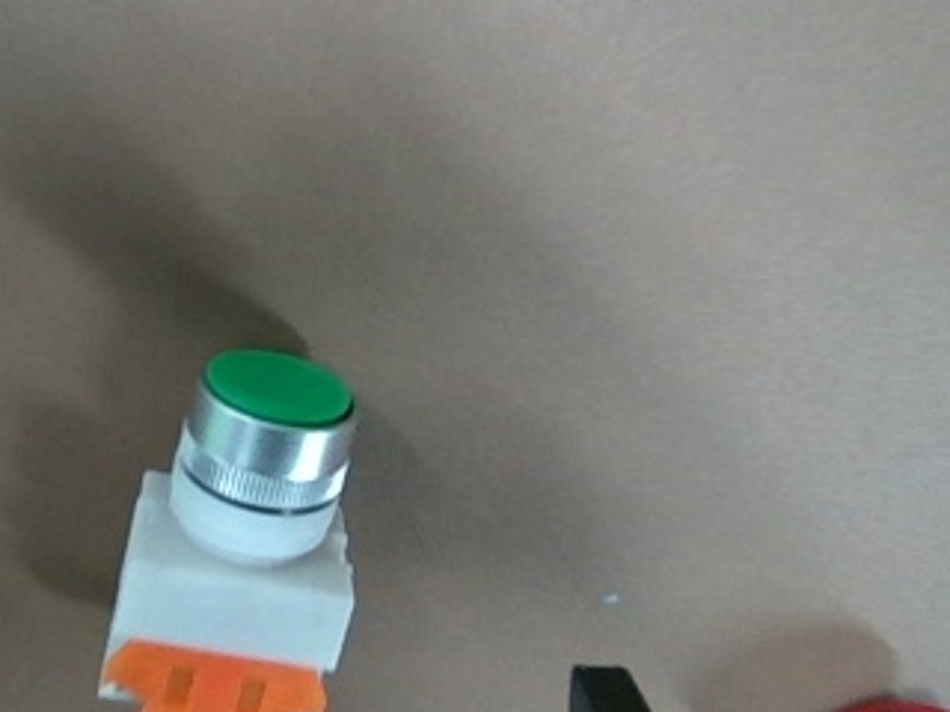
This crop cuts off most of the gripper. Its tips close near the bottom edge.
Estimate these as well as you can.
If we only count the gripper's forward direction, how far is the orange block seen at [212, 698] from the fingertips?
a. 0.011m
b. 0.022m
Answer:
b
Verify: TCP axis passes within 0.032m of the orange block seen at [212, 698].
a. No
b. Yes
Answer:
b
